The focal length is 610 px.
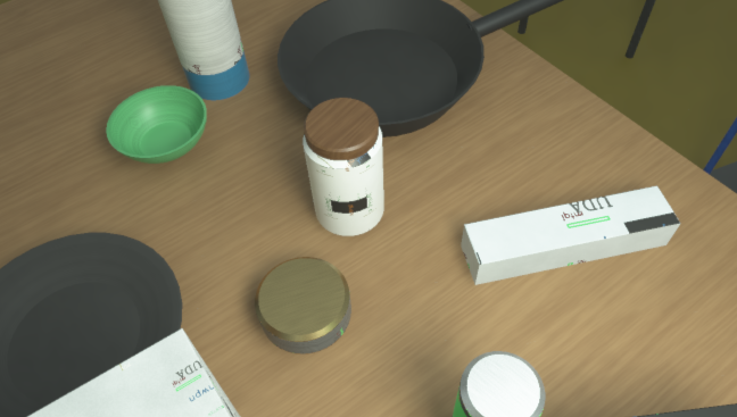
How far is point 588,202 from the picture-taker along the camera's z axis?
58.4cm

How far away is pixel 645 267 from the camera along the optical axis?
58.5cm

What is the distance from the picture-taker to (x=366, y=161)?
1.745 feet

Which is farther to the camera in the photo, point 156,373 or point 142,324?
point 142,324

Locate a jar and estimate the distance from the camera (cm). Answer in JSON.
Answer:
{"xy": [345, 165], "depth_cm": 52.7}

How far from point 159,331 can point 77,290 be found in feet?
0.348

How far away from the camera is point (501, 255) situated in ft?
1.816

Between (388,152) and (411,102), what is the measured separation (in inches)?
3.10

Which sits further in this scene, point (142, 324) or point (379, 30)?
point (379, 30)

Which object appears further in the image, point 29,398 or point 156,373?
point 29,398

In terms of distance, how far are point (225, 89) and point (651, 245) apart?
49.8cm

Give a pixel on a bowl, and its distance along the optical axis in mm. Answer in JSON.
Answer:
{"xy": [157, 124], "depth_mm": 716}

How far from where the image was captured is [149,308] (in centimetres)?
56.8

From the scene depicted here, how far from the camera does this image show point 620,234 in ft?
1.844

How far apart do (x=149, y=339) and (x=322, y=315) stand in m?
0.162

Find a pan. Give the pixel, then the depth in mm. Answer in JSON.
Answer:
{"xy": [399, 50], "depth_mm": 778}

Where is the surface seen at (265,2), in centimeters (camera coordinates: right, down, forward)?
(-14.3, -28.6, 85.6)

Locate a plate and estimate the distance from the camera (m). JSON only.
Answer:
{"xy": [55, 326], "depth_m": 0.565}

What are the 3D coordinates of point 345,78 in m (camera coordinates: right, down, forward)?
(-0.029, -0.158, 0.751)

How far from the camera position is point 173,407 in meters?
0.304

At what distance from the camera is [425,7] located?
0.780 m
